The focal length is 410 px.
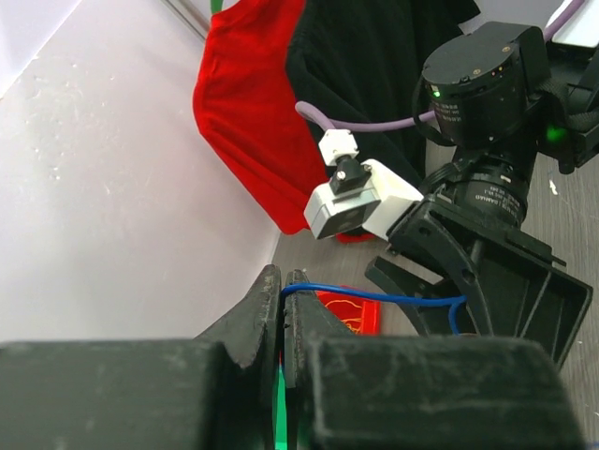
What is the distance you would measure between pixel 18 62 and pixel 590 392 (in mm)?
889

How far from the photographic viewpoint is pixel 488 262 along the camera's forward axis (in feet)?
0.753

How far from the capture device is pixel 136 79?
0.759 m

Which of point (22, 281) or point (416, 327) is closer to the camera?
point (416, 327)

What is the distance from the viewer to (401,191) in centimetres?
25.8

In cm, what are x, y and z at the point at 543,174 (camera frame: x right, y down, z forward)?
(36.9, -7.6, 62.0)

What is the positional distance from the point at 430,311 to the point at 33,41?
0.716m

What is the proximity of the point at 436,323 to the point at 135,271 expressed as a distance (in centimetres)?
58.5

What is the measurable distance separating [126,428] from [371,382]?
0.063ft

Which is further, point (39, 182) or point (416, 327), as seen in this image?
point (39, 182)

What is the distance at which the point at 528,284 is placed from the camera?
0.756 feet

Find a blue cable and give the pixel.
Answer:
(378, 298)

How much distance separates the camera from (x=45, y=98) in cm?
63.2

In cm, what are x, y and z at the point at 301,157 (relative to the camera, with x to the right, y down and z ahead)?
(0.3, -11.1, 67.6)

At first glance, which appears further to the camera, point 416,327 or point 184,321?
point 184,321

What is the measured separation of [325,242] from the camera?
84.1cm

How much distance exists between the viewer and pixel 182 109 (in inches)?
32.65

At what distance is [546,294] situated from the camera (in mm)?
228
